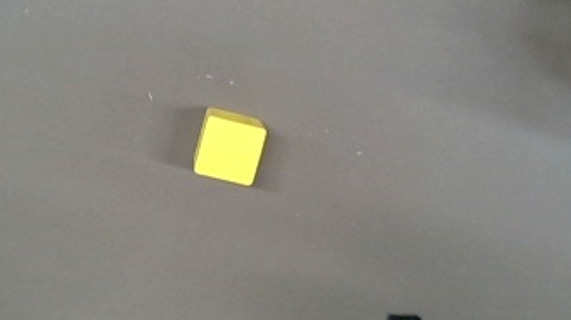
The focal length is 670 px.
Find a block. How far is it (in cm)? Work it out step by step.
Pixel: (230, 146)
Opposite edges: (221, 181), (238, 114)
Size in the image = sqrt((238 - 221)^2 + (181 - 114)^2) = 69 px
Physical size ≈ 5.7 cm
Distance from the camera = focal length * physical size / size in the image = 670 * 5.7 / 69 = 55.3 cm
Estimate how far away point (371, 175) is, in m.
0.608
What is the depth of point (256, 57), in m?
0.591
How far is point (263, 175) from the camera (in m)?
0.604
